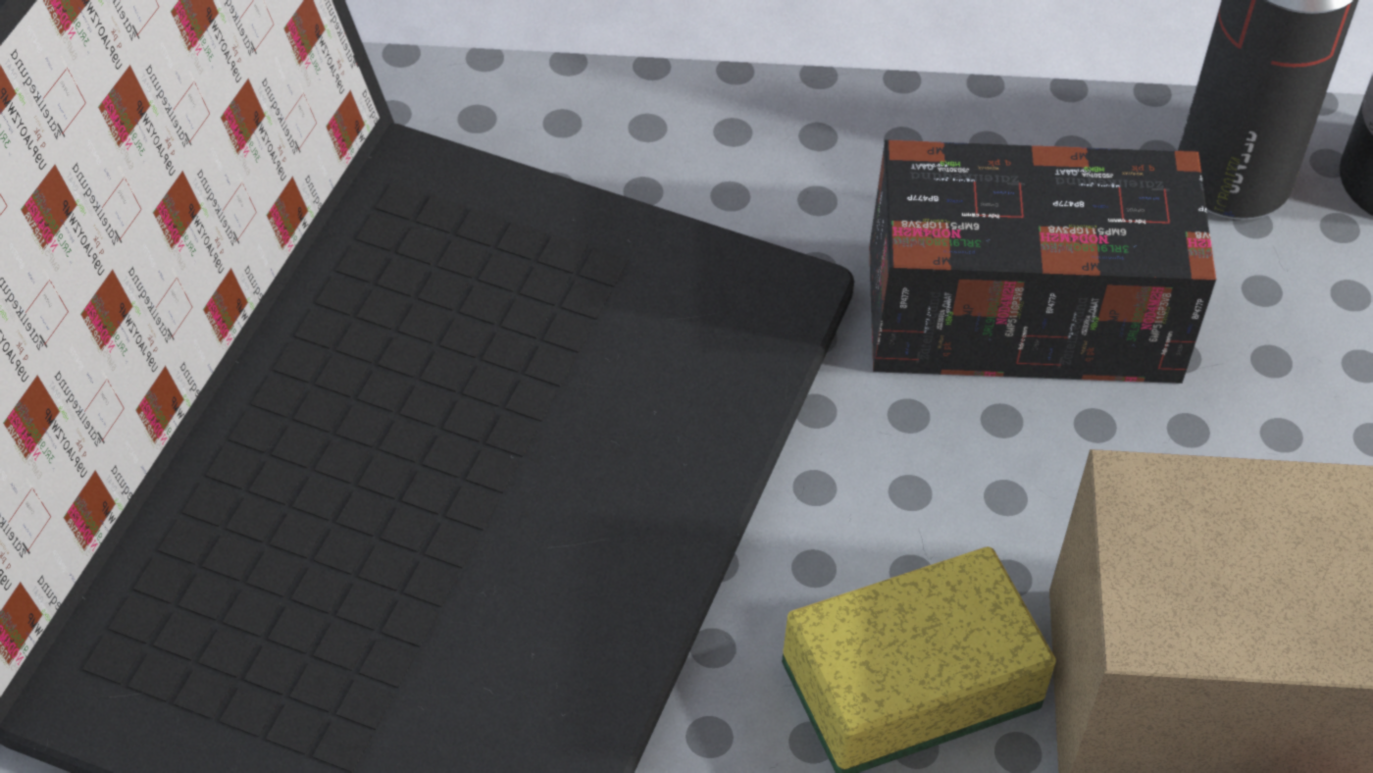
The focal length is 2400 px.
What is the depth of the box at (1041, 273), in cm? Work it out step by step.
Physical span ≈ 9.6 cm
Opposite edges: (1038, 378), (1046, 146)
Apparent span = √((1046 − 1038)² + (378 − 146)²) = 232 px
Depth = focal length × physical span / apparent span = 2400 × 9.6 / 232 = 99.3 cm
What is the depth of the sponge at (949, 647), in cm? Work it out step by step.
Physical span ≈ 9.1 cm
Opposite edges: (800, 700), (1032, 618)
Apparent span = √((1032 − 800)² + (700 − 618)²) = 246 px
Depth = focal length × physical span / apparent span = 2400 × 9.1 / 246 = 88.8 cm
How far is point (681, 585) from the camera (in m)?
0.922
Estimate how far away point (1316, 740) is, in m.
0.837
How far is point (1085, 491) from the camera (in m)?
0.868
